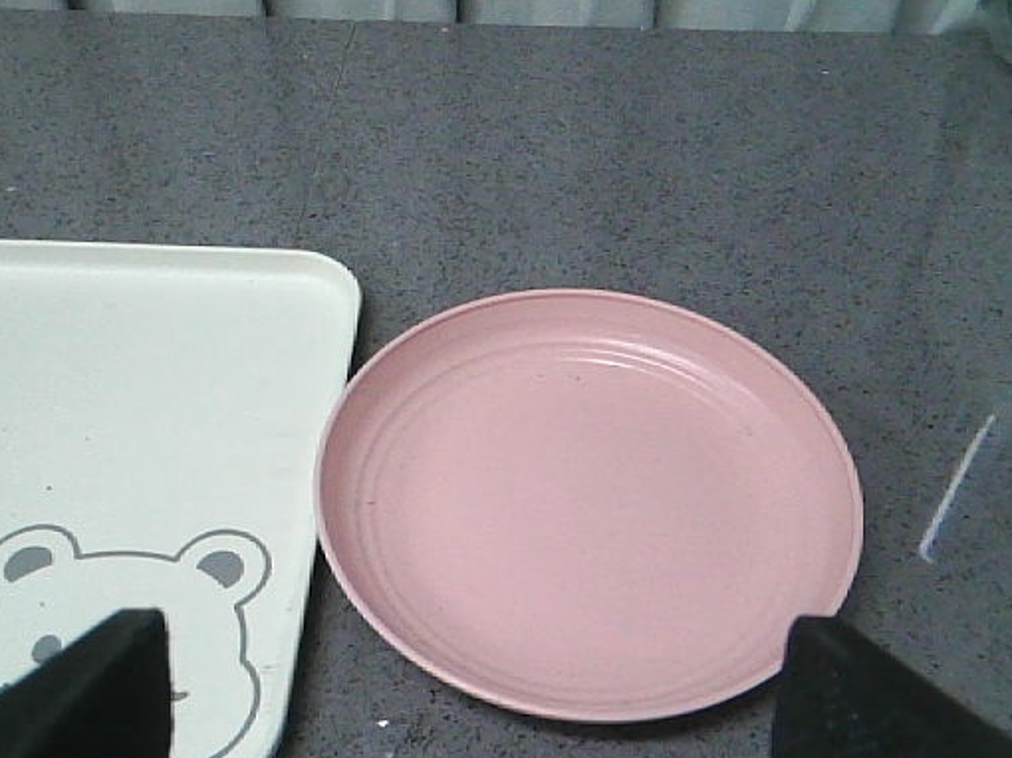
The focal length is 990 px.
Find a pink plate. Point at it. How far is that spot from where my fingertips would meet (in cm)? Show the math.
Where the fingertips would meet: pixel (480, 687), depth ≈ 12.0 cm
Pink plate: pixel (586, 495), depth ≈ 38.3 cm
Ahead = object depth − fingertip depth = 38.3 − 12.0 = 26.3 cm
Right of the fingertips ≈ 4.1 cm
Down from the fingertips ≈ -0.9 cm
Distance = √(ahead² + right² + down²) = √(26.3² + 4.1² + (-0.9)²) = 26.6 cm
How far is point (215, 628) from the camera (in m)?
0.344
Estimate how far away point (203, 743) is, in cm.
31.6
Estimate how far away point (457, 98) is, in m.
0.593
